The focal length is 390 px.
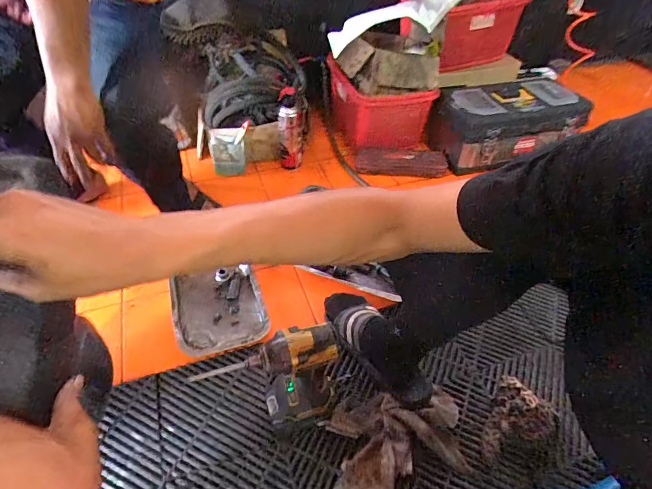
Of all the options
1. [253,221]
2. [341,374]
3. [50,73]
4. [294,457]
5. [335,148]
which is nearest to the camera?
[253,221]

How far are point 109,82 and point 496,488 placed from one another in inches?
39.38

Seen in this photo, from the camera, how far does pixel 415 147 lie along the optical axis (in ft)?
4.010

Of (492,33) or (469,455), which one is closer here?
(469,455)

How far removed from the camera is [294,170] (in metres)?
1.208

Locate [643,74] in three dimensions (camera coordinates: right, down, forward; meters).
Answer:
(1.274, -0.682, 1.568)

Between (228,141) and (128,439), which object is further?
(228,141)

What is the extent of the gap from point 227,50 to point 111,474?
1.081 meters

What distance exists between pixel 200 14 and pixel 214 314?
0.832m

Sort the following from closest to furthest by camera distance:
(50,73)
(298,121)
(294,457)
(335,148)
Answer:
(50,73), (294,457), (298,121), (335,148)

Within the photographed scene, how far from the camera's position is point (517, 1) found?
1.328 m

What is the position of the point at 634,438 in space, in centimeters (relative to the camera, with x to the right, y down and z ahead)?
(44.1, 27.6, 55.8)

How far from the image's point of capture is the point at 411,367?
781 millimetres

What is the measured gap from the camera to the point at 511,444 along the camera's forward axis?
70.1 centimetres

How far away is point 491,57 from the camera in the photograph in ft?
4.657

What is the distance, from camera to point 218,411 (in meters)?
0.721

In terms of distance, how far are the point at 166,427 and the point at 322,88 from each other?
44.37 inches

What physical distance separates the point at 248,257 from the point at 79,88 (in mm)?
489

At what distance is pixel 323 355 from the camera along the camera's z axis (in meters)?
0.545

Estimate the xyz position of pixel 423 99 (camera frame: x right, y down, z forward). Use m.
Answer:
(0.297, -0.444, 1.193)

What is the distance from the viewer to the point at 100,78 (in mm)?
679

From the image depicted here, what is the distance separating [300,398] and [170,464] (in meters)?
0.247

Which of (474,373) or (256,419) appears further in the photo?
(474,373)
